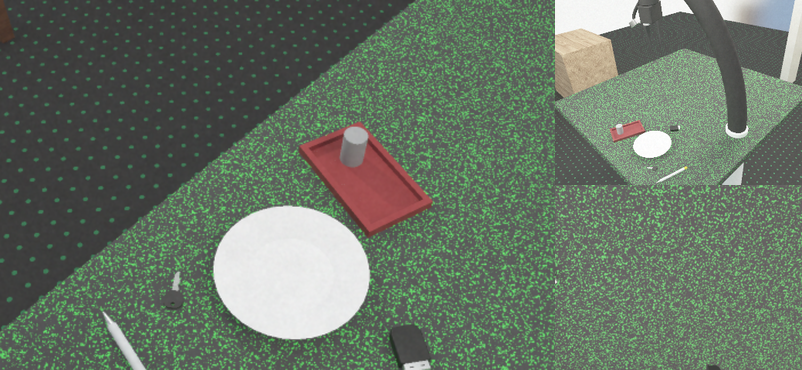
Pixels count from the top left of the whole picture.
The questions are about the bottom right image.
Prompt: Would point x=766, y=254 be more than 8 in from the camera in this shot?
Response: Yes

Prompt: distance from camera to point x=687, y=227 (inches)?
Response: 17.0 in

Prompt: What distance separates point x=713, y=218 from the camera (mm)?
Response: 434 mm

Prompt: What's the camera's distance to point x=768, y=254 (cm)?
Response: 47.5 cm

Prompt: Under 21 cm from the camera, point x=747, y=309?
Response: No

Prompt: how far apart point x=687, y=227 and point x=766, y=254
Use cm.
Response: 12.1 cm

